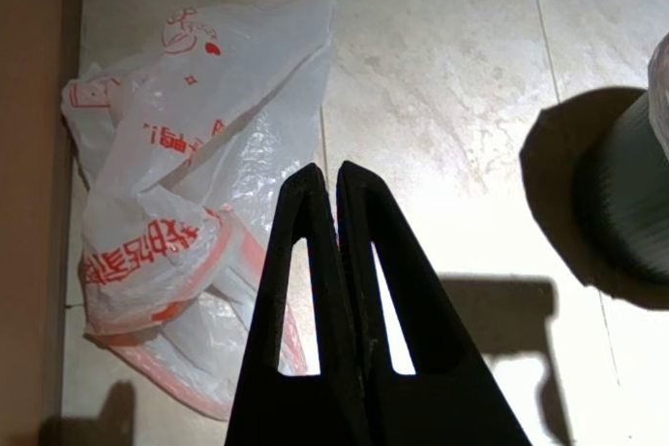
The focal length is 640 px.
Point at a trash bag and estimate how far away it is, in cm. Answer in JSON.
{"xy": [191, 118], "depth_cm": 55.8}
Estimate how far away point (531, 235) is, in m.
0.816
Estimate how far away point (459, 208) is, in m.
0.825
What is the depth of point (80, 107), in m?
0.710
